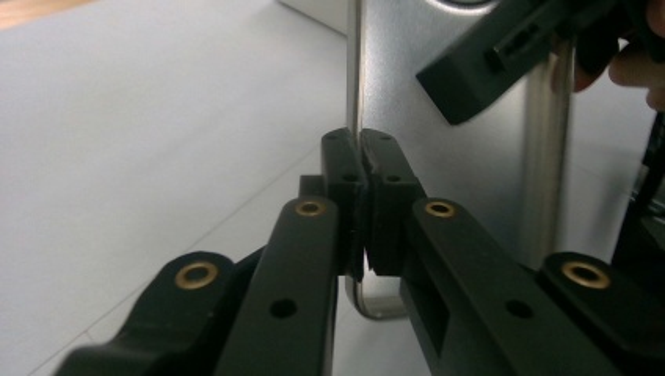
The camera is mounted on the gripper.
Prompt: Tell me whether the point at x=38, y=96 is closer to the camera than the point at x=188, y=57.
Response: yes

Prompt: Give me the depth of the point at x=107, y=263. I need it in metres.
Response: The camera is 0.188 meters from the point at x=107, y=263.

Prompt: Kindly provide the distance between the point at x=13, y=122 and the point at x=188, y=57. I need it in metres.
Response: I'd say 0.139 meters.

Prompt: What's the range from the camera to the point at x=196, y=119, in metres?
Response: The camera is 0.262 meters from the point at x=196, y=119.

